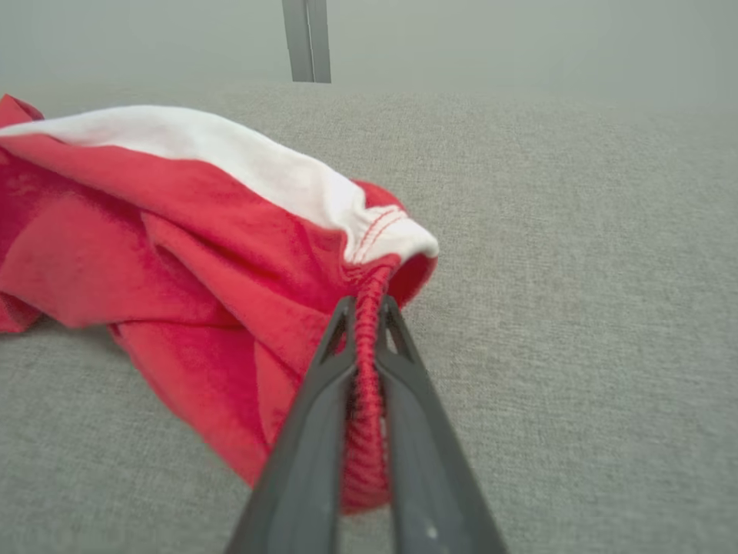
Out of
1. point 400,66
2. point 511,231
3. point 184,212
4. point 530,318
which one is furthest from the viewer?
point 400,66

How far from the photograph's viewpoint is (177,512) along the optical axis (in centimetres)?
12.0

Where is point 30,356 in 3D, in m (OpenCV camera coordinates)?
(-0.145, 0.034, 0.152)

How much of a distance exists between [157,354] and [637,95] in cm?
74.7

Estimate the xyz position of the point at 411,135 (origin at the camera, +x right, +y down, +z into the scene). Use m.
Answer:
(0.030, -0.100, 0.271)

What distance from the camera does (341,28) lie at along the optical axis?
602 millimetres

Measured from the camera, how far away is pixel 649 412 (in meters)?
0.140

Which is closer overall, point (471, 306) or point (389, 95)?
point (471, 306)

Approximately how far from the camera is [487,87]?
2.057 ft

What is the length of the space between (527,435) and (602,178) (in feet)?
0.584

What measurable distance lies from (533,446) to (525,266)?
0.084 metres

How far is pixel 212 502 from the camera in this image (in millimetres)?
121

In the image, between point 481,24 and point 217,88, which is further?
point 481,24

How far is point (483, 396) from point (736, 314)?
126 millimetres

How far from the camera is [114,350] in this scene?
0.505 feet

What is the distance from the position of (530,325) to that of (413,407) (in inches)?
4.38

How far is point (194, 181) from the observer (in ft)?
0.397

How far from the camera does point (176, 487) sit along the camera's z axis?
0.407 ft

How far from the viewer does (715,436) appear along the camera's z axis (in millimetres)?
135

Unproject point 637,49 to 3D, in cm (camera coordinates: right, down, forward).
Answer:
(39.4, -33.3, 55.5)

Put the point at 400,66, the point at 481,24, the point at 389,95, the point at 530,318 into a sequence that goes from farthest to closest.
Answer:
the point at 400,66, the point at 481,24, the point at 389,95, the point at 530,318

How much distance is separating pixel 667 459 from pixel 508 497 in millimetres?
58
